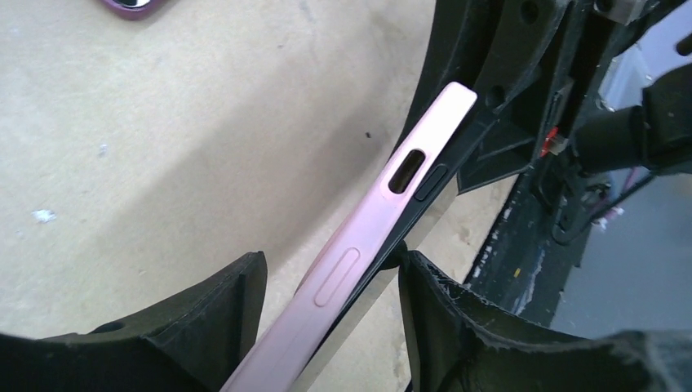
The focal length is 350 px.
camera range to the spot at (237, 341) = 0.108m
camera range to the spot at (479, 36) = 0.155m
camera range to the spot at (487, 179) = 0.193m
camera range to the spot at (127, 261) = 0.166m
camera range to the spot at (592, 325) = 0.378m
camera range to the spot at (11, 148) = 0.148m
